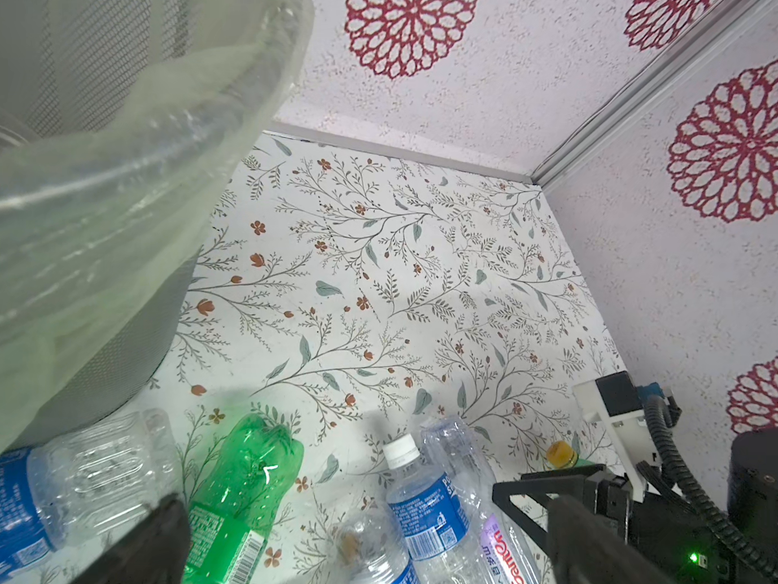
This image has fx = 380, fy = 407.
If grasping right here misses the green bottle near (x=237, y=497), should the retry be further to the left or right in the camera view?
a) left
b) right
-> a
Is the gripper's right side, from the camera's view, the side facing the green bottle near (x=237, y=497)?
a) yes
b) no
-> b
